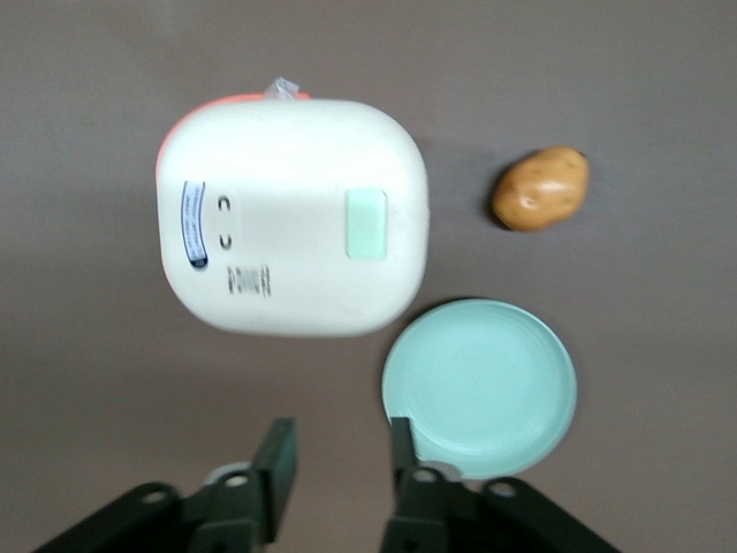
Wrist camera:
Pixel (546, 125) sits 43.8 cm from the camera.
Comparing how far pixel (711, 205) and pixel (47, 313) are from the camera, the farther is pixel (47, 313).
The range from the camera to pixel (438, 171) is 45.4 cm.
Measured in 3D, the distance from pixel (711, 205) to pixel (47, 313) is 73.1 cm.
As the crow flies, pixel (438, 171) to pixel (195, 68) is 27.5 cm.
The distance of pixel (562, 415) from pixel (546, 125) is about 29.9 cm.
